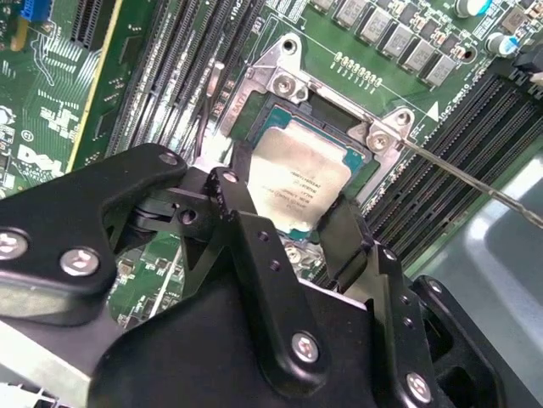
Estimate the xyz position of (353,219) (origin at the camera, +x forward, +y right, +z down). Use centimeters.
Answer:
(13.7, 3.4, 0.7)

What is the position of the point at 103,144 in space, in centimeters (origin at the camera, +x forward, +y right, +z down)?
(13.7, -6.9, -2.4)

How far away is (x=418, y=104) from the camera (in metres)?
0.14

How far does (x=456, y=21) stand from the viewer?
0.12m

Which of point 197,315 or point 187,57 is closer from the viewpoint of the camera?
point 197,315

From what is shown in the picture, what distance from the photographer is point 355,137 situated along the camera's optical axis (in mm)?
145

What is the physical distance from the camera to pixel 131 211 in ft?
0.32

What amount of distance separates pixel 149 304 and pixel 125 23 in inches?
6.07

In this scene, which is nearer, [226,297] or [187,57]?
[226,297]

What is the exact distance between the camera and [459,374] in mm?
91

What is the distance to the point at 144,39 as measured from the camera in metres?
0.13

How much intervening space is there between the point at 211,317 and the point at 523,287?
13.3cm

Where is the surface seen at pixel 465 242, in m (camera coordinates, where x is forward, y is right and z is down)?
(0.168, 0.098, 0.020)

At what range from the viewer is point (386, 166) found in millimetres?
153

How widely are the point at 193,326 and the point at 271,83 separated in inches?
3.97

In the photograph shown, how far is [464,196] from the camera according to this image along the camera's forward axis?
0.16 m

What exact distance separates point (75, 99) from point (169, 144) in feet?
0.14

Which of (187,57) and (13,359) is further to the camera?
(187,57)

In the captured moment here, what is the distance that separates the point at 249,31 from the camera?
12.7 cm

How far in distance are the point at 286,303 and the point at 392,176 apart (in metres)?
0.11

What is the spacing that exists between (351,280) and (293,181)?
0.05 m

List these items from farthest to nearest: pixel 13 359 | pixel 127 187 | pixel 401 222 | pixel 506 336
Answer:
pixel 401 222 → pixel 506 336 → pixel 127 187 → pixel 13 359

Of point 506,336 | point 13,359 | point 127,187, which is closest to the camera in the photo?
point 13,359
